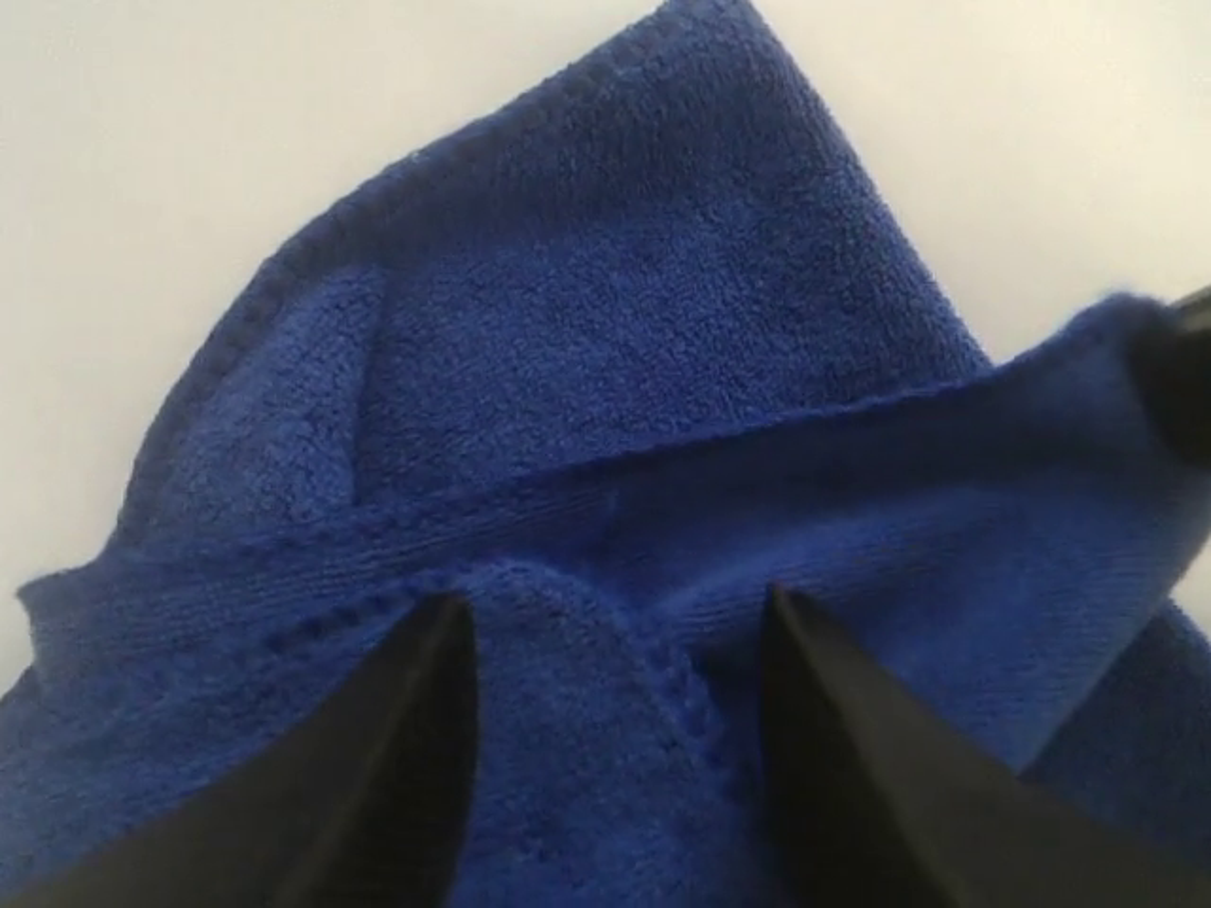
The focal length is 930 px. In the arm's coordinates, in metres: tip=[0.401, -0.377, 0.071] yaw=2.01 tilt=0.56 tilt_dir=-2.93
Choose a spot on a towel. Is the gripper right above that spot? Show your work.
Towel: pixel (625, 341)
Spot straight below the gripper: (573, 640)
Gap right in the picture: about 0.008 m
Gap up in the picture: about 0.053 m
Picture right, in the arm's axes = (cos(yaw), sin(yaw)) = (cos(2.01), sin(2.01)) = (-0.425, 0.905)
Picture up, in the arm's axes = (-sin(yaw), cos(yaw)) = (-0.905, -0.425)
Move = gap right * picture right + gap up * picture up = 0.008 * (-0.425, 0.905) + 0.053 * (-0.905, -0.425) = (-0.051, -0.015) m
Goal = tip + move = (0.401, -0.377) + (-0.051, -0.015) = (0.350, -0.392) m
Distance to move = sqrt((-0.051)^2 + (-0.015)^2) = 0.053 m
Lined up (within 0.02 m)? 0.053 >= 0.02, so no
